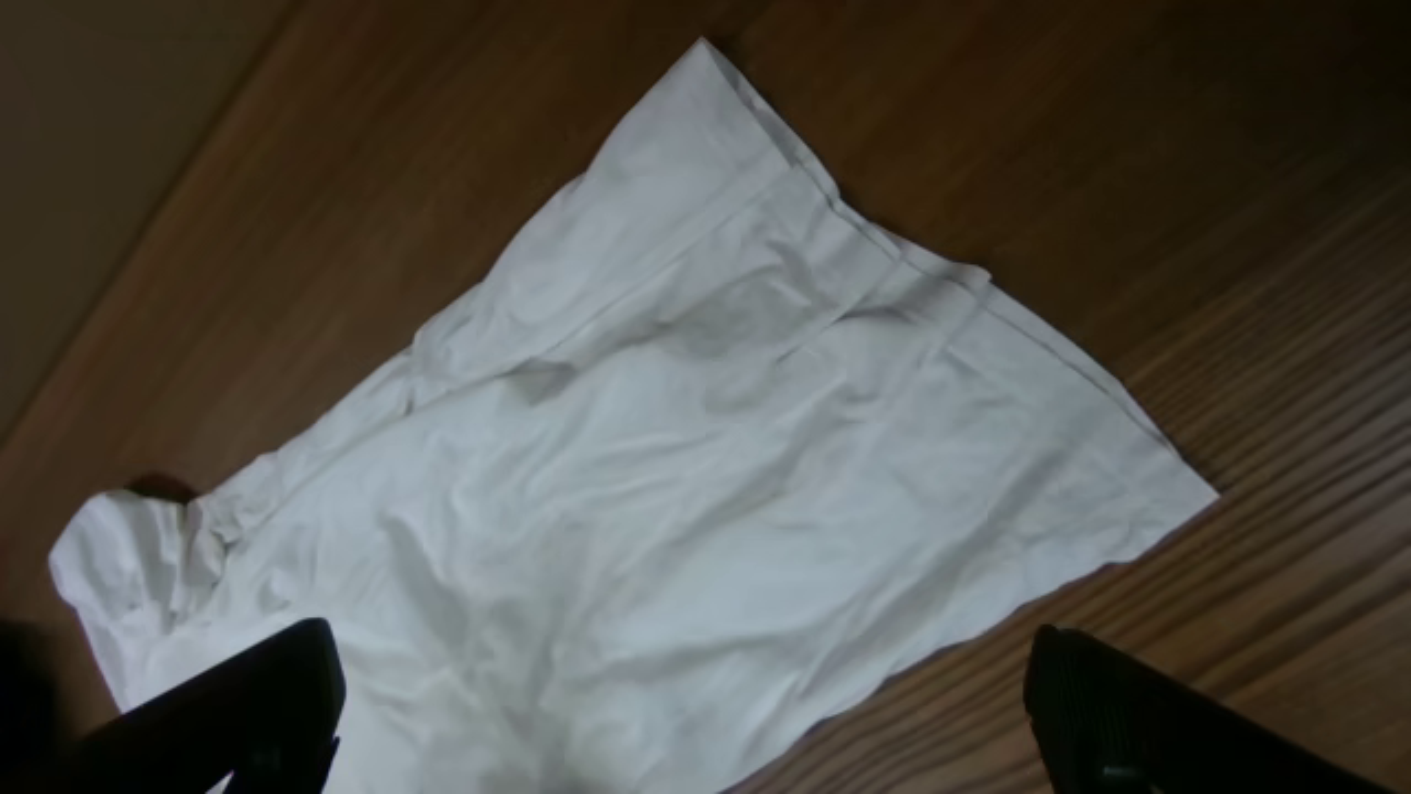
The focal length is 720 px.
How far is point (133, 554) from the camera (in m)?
0.522
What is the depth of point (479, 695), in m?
0.459
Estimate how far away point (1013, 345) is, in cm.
34.8
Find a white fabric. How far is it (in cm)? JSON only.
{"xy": [733, 455], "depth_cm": 39.6}
